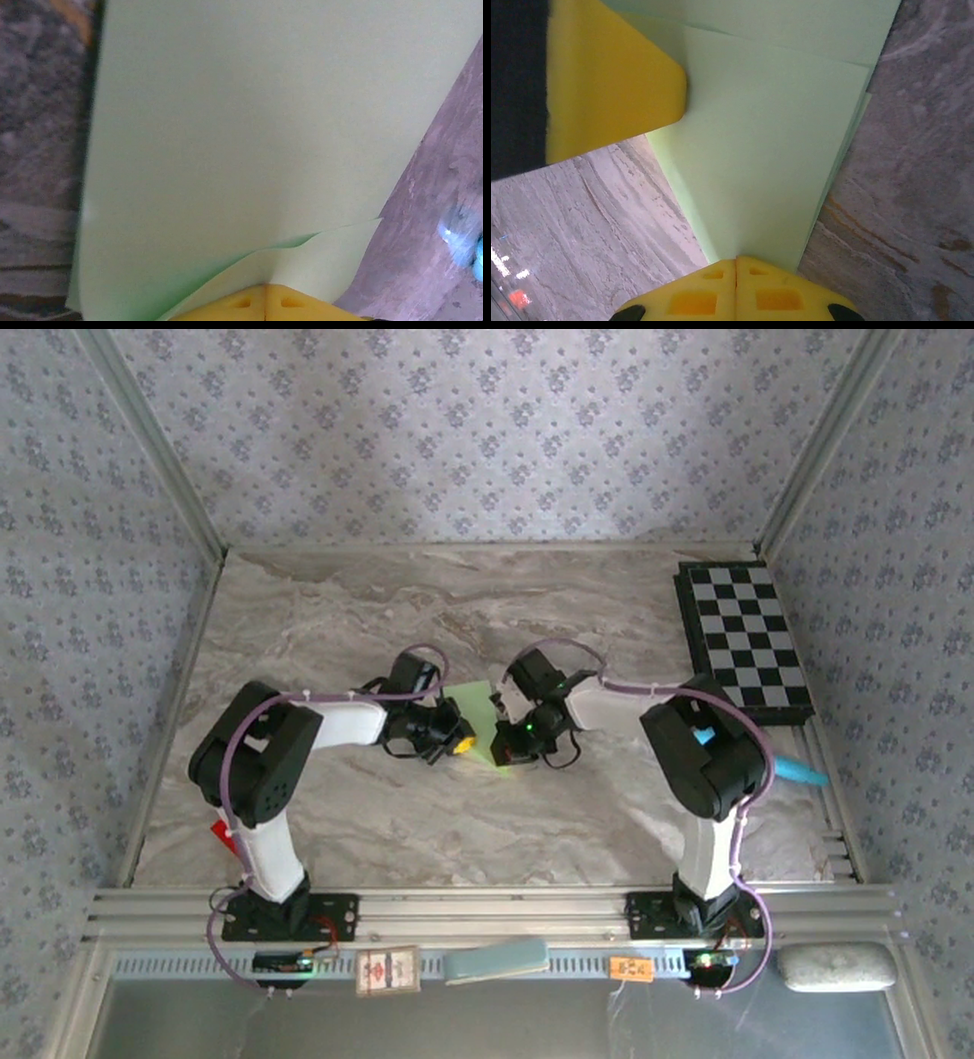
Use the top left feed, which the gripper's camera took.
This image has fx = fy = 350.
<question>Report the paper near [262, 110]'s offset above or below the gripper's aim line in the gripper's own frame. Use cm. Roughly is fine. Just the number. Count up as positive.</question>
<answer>6</answer>
